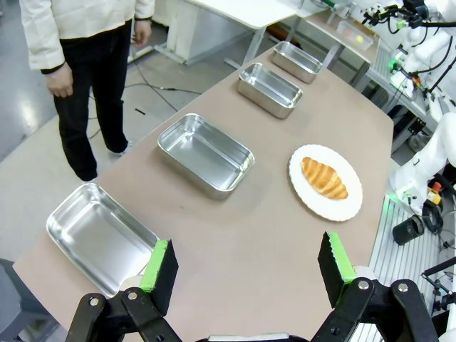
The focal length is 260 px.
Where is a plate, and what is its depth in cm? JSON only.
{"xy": [333, 209], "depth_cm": 58.1}
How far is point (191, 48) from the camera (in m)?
2.028
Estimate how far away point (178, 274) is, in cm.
42.5
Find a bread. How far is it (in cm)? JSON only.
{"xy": [323, 178], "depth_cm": 59.4}
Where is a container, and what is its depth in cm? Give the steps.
Pixel: (209, 158)
Endpoints: (170, 127), (239, 181)
Size in the image = √((239 − 170)² + (181 − 127)²) = 88 px
Physical size ≈ 18.7 cm
Depth = focal length × physical size ÷ size in the image = 260 × 18.7 ÷ 88 = 55.2 cm
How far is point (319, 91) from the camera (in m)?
0.866
